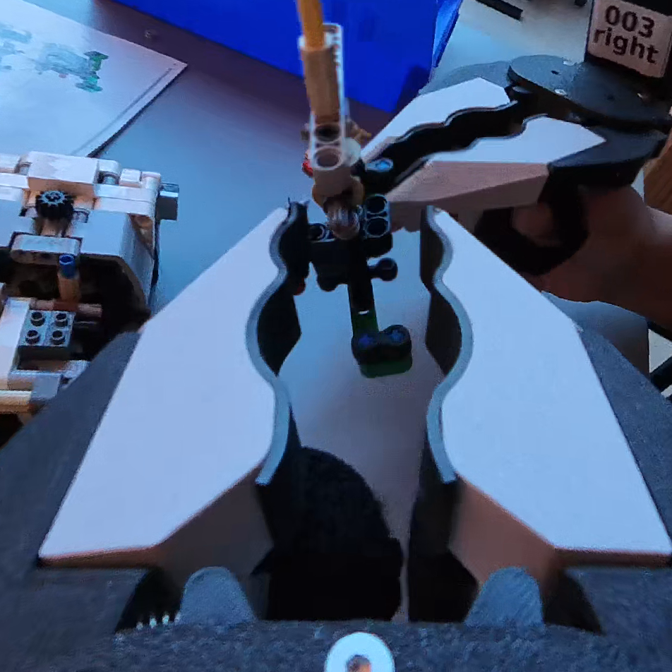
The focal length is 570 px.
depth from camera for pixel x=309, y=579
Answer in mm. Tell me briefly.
Looks like 225 millimeters.
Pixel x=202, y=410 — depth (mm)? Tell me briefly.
83 millimeters from the camera.
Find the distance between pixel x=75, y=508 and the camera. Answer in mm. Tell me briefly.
About 72 millimeters.
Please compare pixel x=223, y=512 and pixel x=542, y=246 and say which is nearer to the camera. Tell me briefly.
Pixel x=223, y=512, by the look of it.
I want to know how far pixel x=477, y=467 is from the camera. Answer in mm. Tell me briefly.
Depth: 74 millimeters.
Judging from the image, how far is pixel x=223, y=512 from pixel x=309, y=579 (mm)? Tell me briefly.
Close to 169 millimeters.
